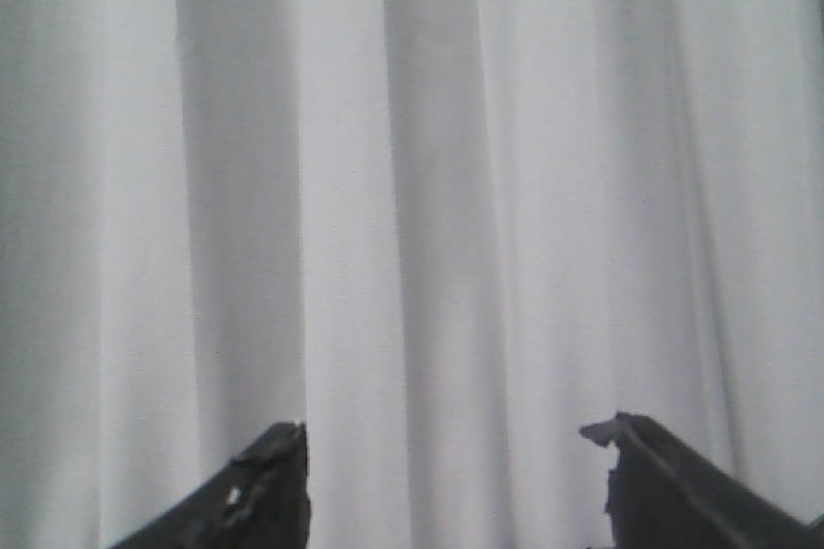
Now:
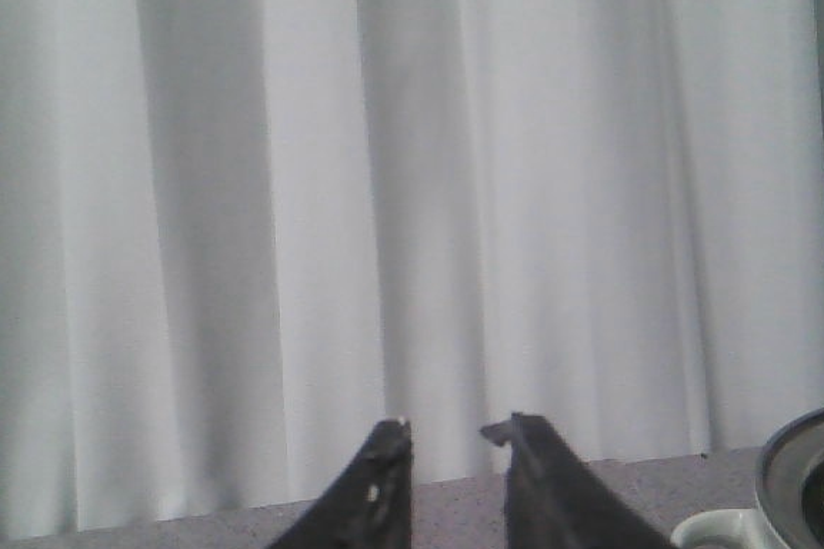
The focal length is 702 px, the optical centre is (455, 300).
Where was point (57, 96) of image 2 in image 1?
[101, 178]
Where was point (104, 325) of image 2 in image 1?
[134, 398]
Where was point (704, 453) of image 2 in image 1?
hidden
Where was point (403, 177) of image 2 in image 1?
[428, 256]
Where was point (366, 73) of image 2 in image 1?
[394, 157]
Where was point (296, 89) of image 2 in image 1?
[327, 172]
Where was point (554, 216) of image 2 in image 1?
[577, 294]
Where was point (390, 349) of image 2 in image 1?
[413, 425]
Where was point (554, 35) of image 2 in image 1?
[576, 122]
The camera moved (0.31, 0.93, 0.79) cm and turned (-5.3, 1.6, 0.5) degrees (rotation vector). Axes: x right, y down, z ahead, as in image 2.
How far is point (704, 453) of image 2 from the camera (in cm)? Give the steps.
Match in image 1: hidden, so can't triangulate
Depth by eye ≈ 64.1 cm
